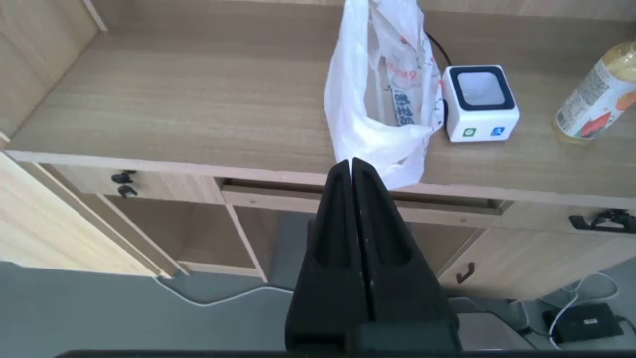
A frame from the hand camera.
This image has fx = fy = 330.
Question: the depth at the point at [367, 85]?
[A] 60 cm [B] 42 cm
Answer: [B] 42 cm

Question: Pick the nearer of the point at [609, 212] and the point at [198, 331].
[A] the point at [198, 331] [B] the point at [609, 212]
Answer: [B] the point at [609, 212]

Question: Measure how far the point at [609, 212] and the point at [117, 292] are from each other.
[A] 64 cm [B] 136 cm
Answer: [B] 136 cm

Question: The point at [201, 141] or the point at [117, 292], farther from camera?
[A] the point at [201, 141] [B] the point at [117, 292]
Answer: [B] the point at [117, 292]

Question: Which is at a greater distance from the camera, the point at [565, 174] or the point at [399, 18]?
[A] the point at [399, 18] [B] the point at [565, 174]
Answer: [A] the point at [399, 18]

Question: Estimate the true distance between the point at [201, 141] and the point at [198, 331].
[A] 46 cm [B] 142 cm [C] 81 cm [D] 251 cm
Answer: [C] 81 cm

